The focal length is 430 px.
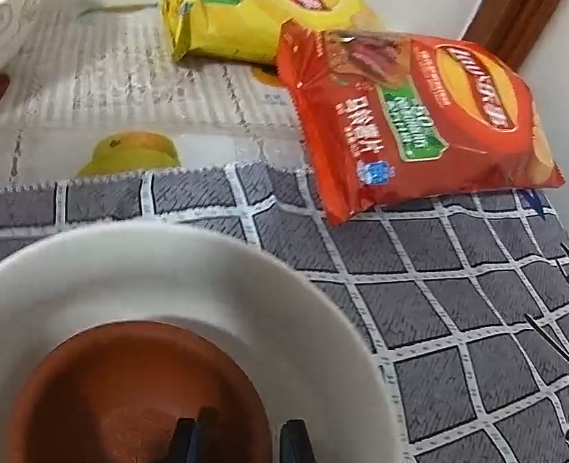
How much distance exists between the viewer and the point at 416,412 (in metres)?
0.154

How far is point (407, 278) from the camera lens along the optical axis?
0.201 metres

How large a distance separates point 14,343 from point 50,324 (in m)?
0.012

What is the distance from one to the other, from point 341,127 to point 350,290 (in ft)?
0.245

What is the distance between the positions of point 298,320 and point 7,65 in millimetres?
272

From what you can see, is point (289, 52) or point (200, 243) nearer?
point (200, 243)

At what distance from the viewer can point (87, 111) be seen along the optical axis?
0.219 m

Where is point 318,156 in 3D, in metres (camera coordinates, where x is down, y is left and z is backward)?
(-0.035, -0.016, -0.197)

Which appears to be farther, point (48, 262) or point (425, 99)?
point (425, 99)

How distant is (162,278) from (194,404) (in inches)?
1.51

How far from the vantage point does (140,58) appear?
0.866 ft

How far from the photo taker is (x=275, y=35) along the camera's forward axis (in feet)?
0.852

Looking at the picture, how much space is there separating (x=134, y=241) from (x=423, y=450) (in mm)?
131

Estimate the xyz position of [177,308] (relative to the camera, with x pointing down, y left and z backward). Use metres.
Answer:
(0.022, 0.031, -0.119)

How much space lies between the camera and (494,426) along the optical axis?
0.509 feet

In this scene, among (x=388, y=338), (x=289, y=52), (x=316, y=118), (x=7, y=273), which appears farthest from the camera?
(x=289, y=52)

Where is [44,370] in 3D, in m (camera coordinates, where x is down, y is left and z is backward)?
(0.035, 0.065, -0.097)

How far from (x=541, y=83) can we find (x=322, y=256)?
15.78 inches

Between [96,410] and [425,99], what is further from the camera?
[425,99]

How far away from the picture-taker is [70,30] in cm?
27.6

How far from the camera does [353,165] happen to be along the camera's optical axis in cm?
18.9

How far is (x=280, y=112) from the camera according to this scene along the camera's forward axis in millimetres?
258

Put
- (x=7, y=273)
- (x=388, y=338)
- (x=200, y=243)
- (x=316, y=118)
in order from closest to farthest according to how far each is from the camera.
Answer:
(x=7, y=273) < (x=200, y=243) < (x=388, y=338) < (x=316, y=118)
